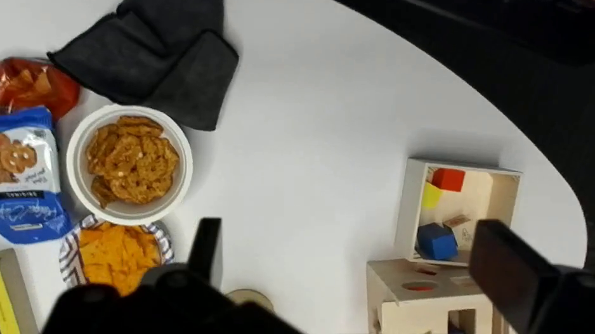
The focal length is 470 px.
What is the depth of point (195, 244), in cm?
13.6
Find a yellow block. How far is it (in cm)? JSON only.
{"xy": [432, 192], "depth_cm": 63.8}
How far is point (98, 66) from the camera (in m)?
0.624
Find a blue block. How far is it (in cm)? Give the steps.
Location: (435, 236)
Opposite edges: (418, 243), (455, 240)
Size in pixels = sqrt((455 - 418)^2 + (243 - 240)^2) = 37 px
Real size ≈ 4.9 cm
Depth = focal length * real size / size in pixels = 470 * 4.9 / 37 = 62.2 cm
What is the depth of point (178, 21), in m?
0.615
